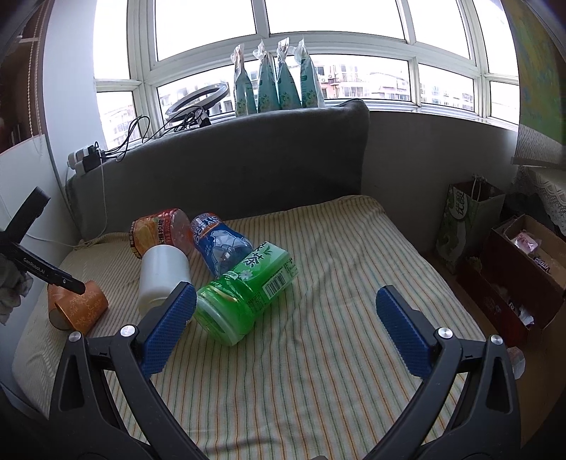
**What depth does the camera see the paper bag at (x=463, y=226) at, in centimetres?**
About 45.0 cm from the camera.

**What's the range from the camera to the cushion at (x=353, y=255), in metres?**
The depth is 0.299 m.

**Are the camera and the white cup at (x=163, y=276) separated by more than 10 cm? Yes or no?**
yes

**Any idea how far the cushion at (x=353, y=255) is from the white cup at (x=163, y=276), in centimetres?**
Somewhere around 25.2 cm.

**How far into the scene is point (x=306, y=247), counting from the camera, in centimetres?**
33.1 cm.

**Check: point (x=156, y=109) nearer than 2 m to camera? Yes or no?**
yes

